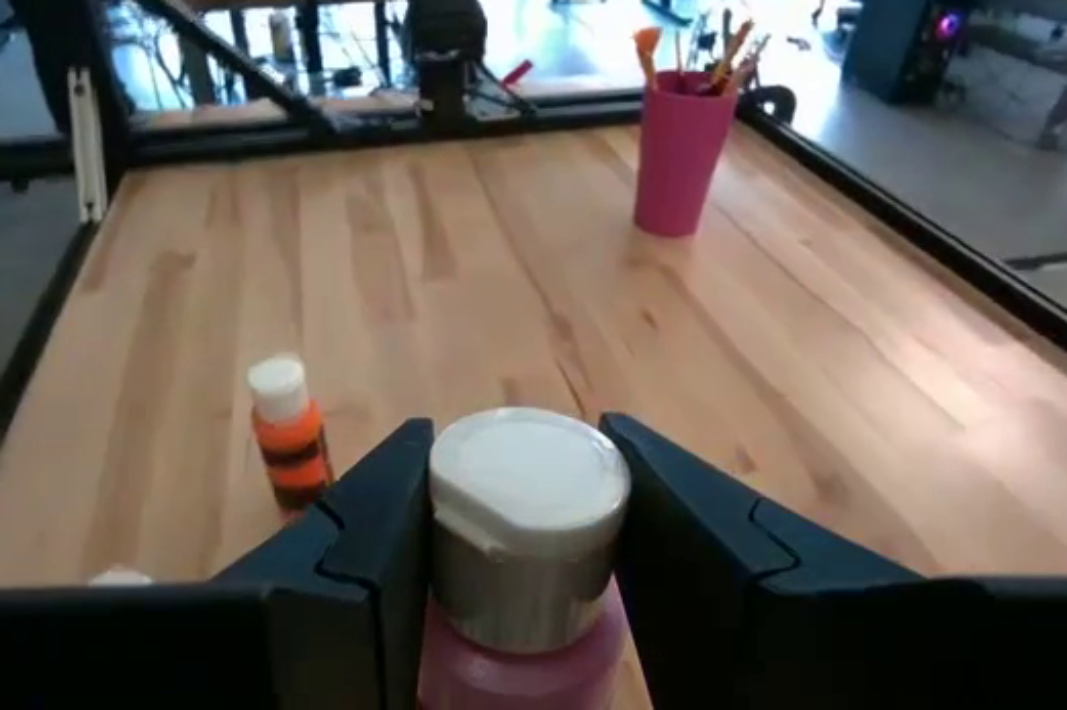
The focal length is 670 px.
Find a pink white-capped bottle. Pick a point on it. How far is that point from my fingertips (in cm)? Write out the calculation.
Where the fingertips would meet: at (531, 449), depth ~ 10.9 cm
Pink white-capped bottle: at (527, 467), depth ~ 8.7 cm
Forward = object depth - fingertip depth = 8.7 - 10.9 = -2.2 cm
Right of the fingertips ~ -0.3 cm
Down from the fingertips ~ -0.1 cm
Distance = sqrt(forward**2 + right**2 + down**2) = sqrt((-2.2)**2 + (-0.3)**2 + (-0.1)**2) = 2.2 cm
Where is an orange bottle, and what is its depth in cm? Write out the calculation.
Location: (287, 412)
Edge pixels: (258, 443), (322, 421)
Size in pixels = sqrt((322 - 258)**2 + (443 - 421)**2) = 68 px
Real size ~ 3.2 cm
Depth = focal length * real size / size in pixels = 670 * 3.2 / 68 = 31.5 cm
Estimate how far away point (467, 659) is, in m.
0.09
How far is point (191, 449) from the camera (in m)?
0.41
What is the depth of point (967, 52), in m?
3.23
